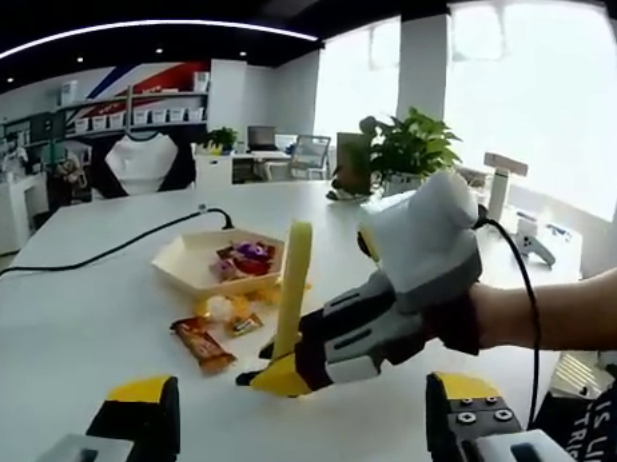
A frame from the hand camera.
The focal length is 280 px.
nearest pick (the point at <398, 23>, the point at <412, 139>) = point at <412, 139>
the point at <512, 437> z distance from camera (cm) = 4.9
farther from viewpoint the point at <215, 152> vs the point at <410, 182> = point at <215, 152>
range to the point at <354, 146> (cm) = 98.9
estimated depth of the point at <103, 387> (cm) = 17.6
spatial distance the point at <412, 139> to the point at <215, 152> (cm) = 249.0
